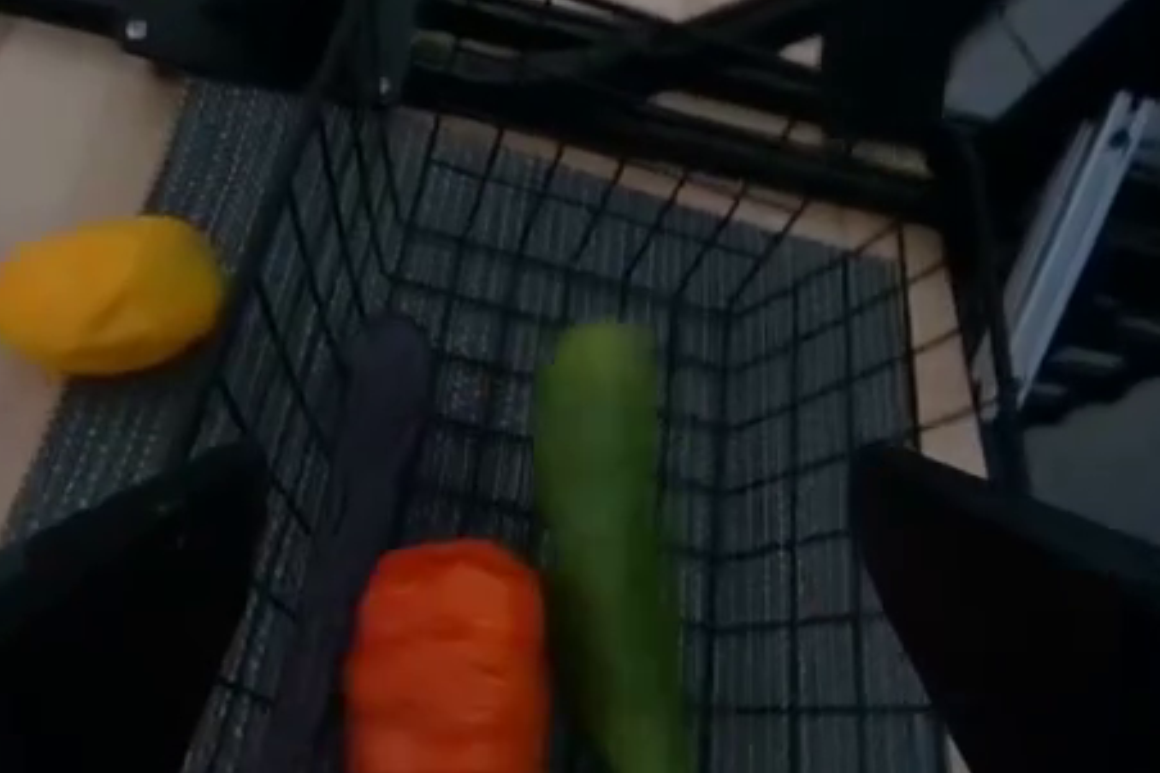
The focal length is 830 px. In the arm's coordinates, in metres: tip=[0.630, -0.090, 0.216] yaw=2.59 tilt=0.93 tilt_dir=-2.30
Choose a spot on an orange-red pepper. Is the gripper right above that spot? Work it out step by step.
Orange-red pepper: at (447, 668)
Where the gripper would land: (417, 686)
Gap right in the image ≈ 0.008 m
Gap up in the image ≈ 0.005 m
Image right, in the arm's axes = (cos(yaw), sin(yaw)) = (cos(2.59), sin(2.59)) = (-0.852, 0.524)
Image up, in the arm's axes = (-sin(yaw), cos(yaw)) = (-0.524, -0.852)
Move = gap right * image right + gap up * image up = 0.008 * (-0.852, 0.524) + 0.005 * (-0.524, -0.852) = (-0.009, 0.000) m
Target = tip + move = (0.630, -0.090) + (-0.009, 0.000) = (0.621, -0.090) m
Length of the move = sqrt((-0.009)^2 + 0.000^2) = 0.009 m
Lined up (within 0.02 m)? 0.009 < 0.02, so yes
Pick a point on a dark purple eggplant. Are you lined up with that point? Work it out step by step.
Dark purple eggplant: at (370, 450)
Where the gripper would land: (417, 686)
Gap right in the image ≈ -0.015 m
Gap up in the image ≈ 0.094 m
Image right, in the arm's axes = (cos(yaw), sin(yaw)) = (cos(2.59), sin(2.59)) = (-0.852, 0.524)
Image up, in the arm's axes = (-sin(yaw), cos(yaw)) = (-0.524, -0.852)
Move = gap right * image right + gap up * image up = -0.015 * (-0.852, 0.524) + 0.094 * (-0.524, -0.852) = (-0.036, -0.088) m
Target = tip + move = (0.630, -0.090) + (-0.036, -0.088) = (0.594, -0.178) m
Length of the move = sqrt((-0.036)^2 + (-0.088)^2) = 0.095 m
Lined up (within 0.02 m)? 0.095 >= 0.02, so no
